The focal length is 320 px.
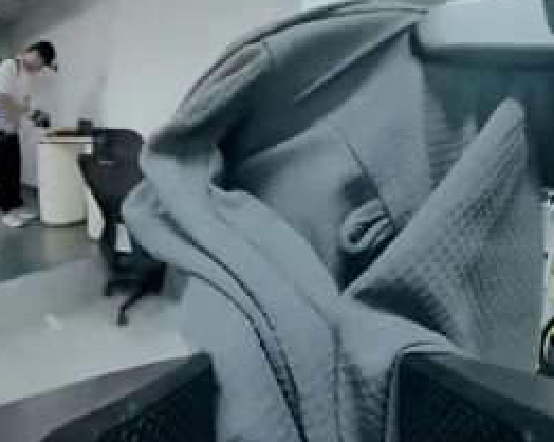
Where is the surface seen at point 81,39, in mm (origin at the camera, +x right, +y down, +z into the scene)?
(-2073, -1847, 2792)

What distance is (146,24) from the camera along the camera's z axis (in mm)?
2288

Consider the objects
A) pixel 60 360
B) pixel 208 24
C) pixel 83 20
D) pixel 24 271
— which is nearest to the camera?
pixel 60 360

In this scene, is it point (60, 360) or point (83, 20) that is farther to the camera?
point (83, 20)

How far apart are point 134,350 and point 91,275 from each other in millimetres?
723

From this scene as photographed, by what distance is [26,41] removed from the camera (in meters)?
3.515

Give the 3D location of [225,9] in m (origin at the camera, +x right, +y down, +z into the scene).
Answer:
(-0.376, -1.426, 1.910)

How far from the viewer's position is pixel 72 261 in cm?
192.7

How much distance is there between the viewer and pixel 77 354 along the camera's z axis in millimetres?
1461

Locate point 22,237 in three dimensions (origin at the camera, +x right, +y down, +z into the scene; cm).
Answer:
(-199.6, 15.6, 218.8)

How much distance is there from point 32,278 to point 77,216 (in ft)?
3.559

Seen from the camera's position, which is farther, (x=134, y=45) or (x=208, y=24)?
(x=134, y=45)

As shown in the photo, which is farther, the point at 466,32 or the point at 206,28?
the point at 206,28

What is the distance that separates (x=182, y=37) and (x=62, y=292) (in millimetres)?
1936

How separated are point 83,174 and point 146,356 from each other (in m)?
1.001

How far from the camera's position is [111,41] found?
2.545 meters

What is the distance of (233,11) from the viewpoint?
1.878 meters

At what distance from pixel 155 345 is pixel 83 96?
261.5 centimetres

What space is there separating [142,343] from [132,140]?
1043mm

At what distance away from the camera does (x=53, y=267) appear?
1806mm

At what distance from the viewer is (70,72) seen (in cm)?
294.0

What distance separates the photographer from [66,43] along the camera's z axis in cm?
294.1

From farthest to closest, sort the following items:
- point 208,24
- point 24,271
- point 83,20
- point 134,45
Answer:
1. point 83,20
2. point 134,45
3. point 208,24
4. point 24,271
